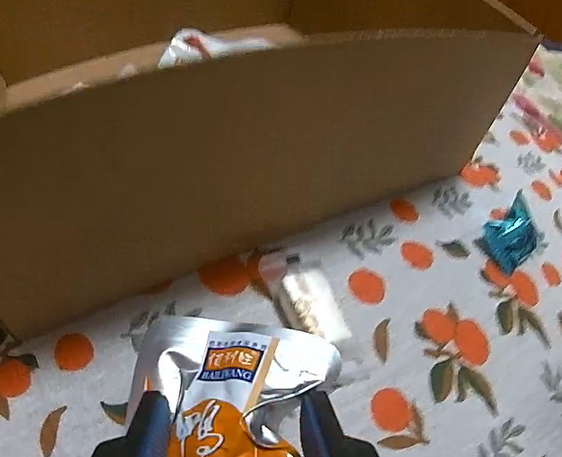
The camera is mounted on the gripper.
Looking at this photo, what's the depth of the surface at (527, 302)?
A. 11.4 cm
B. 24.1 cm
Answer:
B.
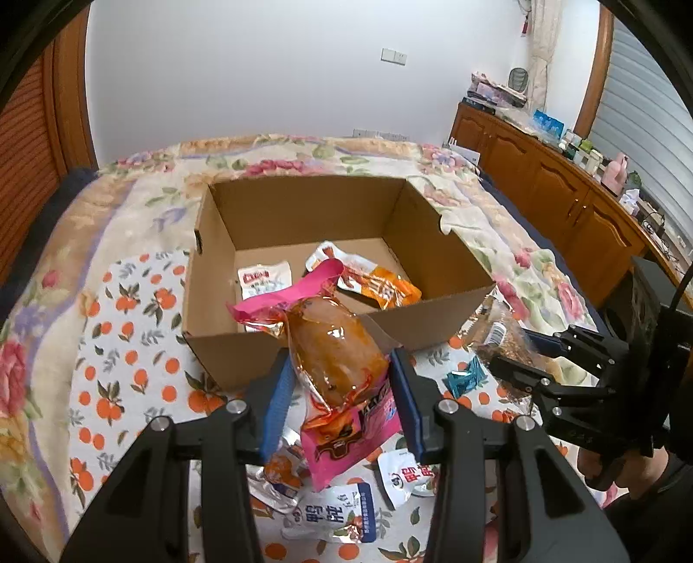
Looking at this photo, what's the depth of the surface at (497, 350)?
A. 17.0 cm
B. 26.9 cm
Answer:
A.
